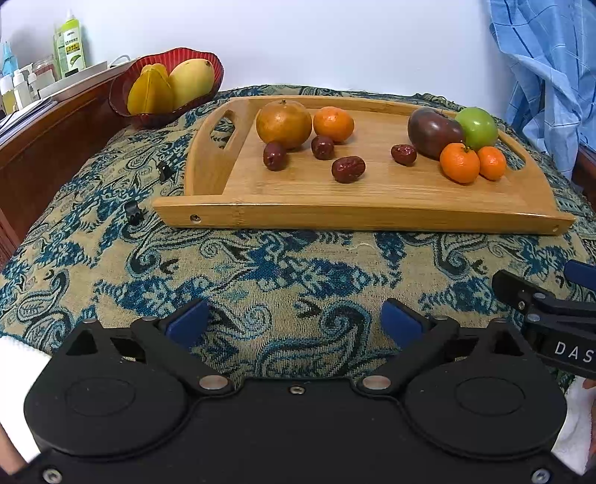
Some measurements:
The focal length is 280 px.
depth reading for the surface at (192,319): 12 cm
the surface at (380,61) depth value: 56 cm
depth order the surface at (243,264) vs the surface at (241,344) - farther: The surface at (243,264)
